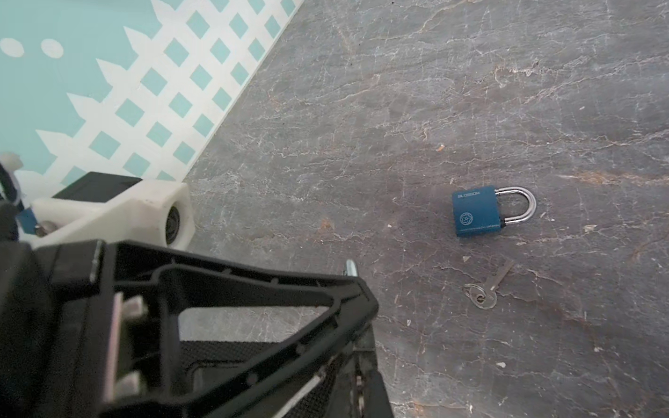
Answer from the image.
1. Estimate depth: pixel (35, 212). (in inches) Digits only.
5.4
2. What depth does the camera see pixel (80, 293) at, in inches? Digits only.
3.2
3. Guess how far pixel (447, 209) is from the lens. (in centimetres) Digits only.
27.6
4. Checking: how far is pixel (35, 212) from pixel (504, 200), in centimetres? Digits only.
28.8
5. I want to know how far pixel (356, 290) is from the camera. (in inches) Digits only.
4.2
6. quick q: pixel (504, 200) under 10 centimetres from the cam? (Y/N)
N
